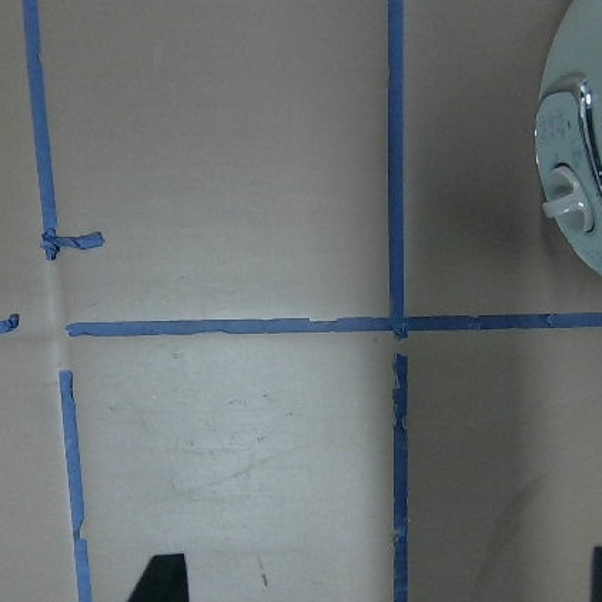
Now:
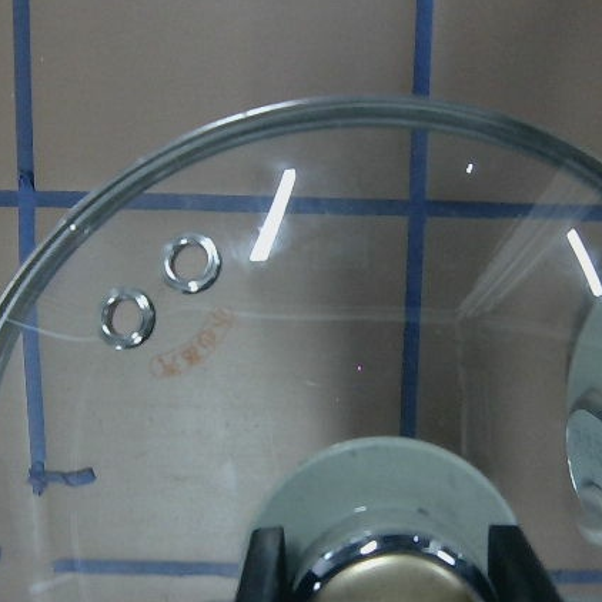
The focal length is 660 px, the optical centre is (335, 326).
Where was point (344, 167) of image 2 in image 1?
out of view
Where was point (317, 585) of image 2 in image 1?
moved
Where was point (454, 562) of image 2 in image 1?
moved
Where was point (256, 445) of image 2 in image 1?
[251, 202]
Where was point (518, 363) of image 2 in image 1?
[494, 105]
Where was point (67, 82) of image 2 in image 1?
out of view
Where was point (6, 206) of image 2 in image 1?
out of view
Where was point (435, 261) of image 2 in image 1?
[410, 9]
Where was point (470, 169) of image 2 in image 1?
out of view
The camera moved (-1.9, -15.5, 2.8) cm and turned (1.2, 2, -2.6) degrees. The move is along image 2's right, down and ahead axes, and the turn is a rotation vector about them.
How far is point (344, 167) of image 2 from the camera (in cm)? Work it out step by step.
In image 1: out of view, so can't triangulate
Depth ≈ 39.8 cm
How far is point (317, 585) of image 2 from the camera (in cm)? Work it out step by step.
In image 1: it moved, so can't triangulate
Depth ≈ 13.8 cm
